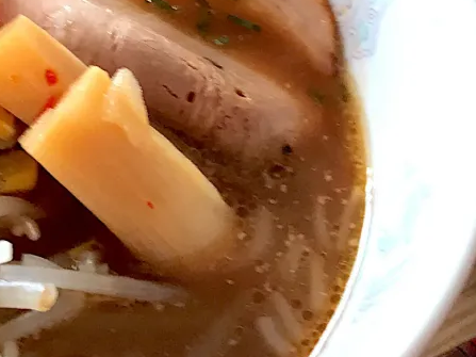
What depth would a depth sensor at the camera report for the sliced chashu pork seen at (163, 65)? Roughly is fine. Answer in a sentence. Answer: By my estimate, the sliced chashu pork seen at (163, 65) is 37 cm from the camera.
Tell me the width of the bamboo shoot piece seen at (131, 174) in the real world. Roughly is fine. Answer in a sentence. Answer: The bamboo shoot piece seen at (131, 174) is approximately 2 cm in width.
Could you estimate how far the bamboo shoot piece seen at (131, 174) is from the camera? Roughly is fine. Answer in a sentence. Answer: The z-distance from the camera to the bamboo shoot piece seen at (131, 174) is 33 cm.
